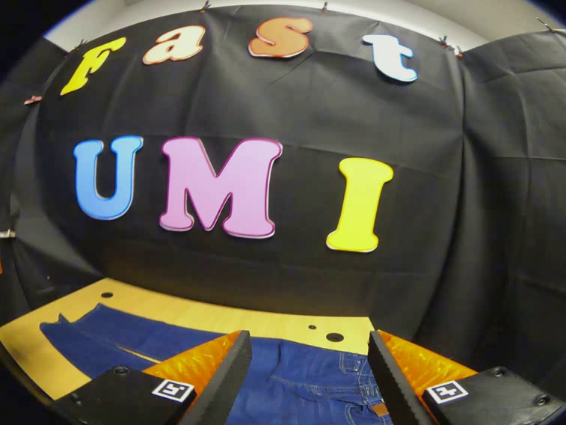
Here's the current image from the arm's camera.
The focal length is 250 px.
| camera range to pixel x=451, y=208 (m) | 0.625 |
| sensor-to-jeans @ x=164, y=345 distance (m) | 0.482 |
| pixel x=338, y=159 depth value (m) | 0.602 |
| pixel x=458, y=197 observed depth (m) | 0.615 |
